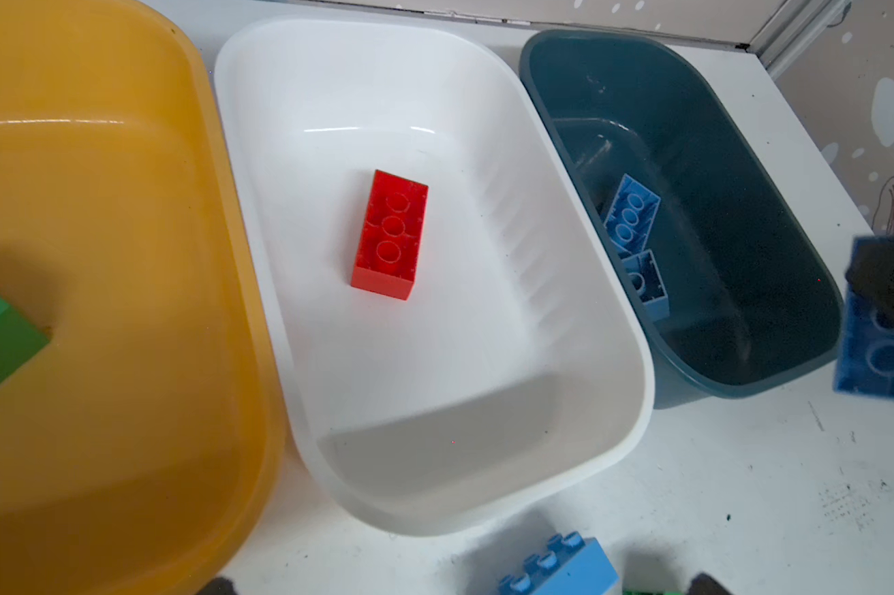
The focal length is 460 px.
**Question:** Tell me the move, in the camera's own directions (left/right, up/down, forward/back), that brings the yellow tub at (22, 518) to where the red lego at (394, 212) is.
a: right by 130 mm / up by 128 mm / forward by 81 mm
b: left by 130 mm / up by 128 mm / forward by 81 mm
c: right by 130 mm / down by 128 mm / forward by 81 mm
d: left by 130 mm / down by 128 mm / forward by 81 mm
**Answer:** a

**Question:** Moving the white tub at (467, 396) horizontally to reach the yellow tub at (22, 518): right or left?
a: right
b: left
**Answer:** b

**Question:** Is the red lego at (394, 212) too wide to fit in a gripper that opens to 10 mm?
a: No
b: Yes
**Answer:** b

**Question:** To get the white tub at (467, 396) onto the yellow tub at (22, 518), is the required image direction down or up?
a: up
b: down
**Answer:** b

